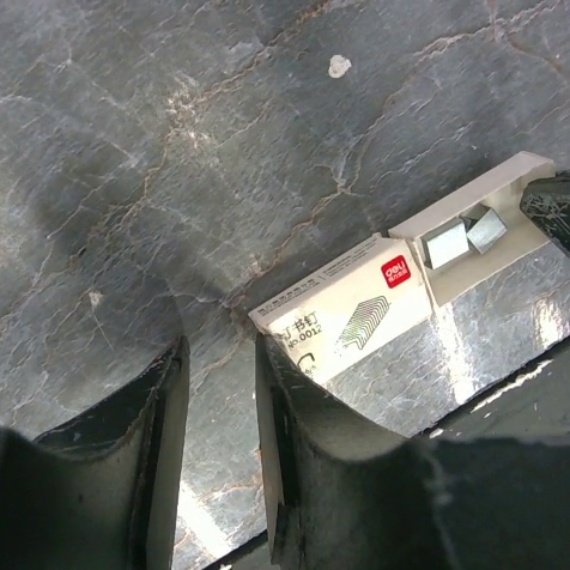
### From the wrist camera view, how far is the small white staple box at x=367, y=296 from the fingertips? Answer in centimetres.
4.9 centimetres

